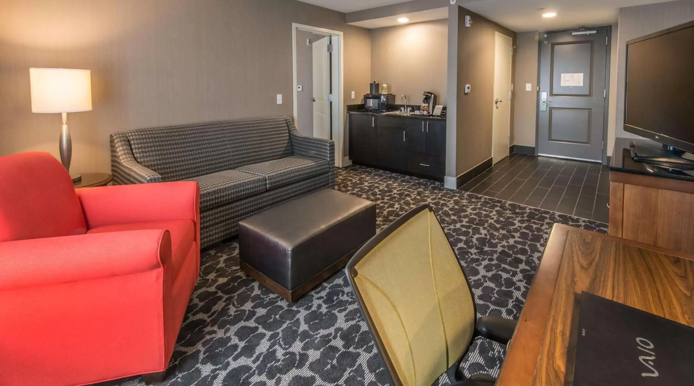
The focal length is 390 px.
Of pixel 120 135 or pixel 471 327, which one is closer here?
pixel 471 327

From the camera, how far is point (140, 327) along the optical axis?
5.19 ft

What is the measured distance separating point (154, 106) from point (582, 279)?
3.58 m

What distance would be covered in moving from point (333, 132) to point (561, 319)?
5285 millimetres

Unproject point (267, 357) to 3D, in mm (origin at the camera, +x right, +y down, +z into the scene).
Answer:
(-379, 780, 1863)

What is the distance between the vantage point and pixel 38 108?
2537mm

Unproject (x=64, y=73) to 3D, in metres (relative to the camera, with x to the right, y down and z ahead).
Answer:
(-1.85, -0.79, 2.57)

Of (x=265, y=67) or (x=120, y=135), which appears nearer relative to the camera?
(x=120, y=135)

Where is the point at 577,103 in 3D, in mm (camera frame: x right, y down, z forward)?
(3611, -1393, 6148)

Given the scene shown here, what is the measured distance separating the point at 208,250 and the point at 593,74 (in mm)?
6007

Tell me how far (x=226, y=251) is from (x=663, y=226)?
274cm

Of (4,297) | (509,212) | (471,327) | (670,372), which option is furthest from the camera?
(509,212)

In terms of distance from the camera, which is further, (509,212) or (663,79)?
(509,212)

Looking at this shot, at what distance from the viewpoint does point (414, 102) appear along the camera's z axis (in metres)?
5.90

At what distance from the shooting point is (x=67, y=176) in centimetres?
216

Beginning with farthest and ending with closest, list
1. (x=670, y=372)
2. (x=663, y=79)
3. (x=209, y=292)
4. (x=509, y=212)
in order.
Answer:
(x=509, y=212) → (x=209, y=292) → (x=663, y=79) → (x=670, y=372)

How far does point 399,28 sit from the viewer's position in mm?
5801

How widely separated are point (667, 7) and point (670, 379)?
5.43 m

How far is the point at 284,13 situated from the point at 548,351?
4.66m

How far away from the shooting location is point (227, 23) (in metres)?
3.97

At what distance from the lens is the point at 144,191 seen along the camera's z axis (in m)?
2.29

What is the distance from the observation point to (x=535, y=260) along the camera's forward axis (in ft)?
9.30

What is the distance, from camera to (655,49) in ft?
6.80
